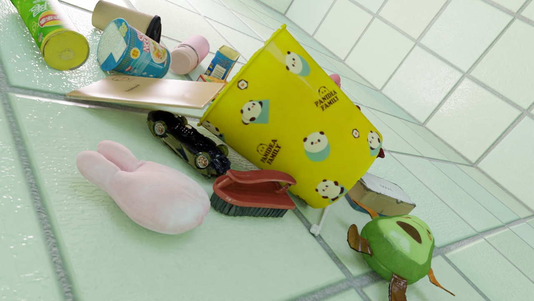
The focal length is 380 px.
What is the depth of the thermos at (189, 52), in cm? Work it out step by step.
Opposite edges: (171, 71), (205, 37)
True span parallel to the image plane ~ 11.5 cm
Span in the image = sqrt((205 - 171)**2 + (71 - 37)**2) = 48 px
Depth = focal length * true span / span in the image = 380 * 11.5 / 48 = 91.0 cm
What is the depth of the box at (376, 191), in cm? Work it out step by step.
Opposite edges: (352, 187), (411, 211)
True span parallel to the image plane ~ 14.4 cm
Span in the image = sqrt((411 - 352)**2 + (211 - 187)**2) = 64 px
Depth = focal length * true span / span in the image = 380 * 14.4 / 64 = 85.5 cm
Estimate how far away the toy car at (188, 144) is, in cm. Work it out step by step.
Opposite edges: (149, 112), (227, 170)
True span parallel to the image plane ~ 15.5 cm
Span in the image = sqrt((227 - 149)**2 + (170 - 112)**2) = 97 px
Depth = focal length * true span / span in the image = 380 * 15.5 / 97 = 60.7 cm
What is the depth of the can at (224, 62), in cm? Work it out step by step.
Opposite edges: (231, 47), (213, 77)
True span parallel to the image plane ~ 8.7 cm
Span in the image = sqrt((231 - 213)**2 + (77 - 47)**2) = 35 px
Depth = focal length * true span / span in the image = 380 * 8.7 / 35 = 94.5 cm
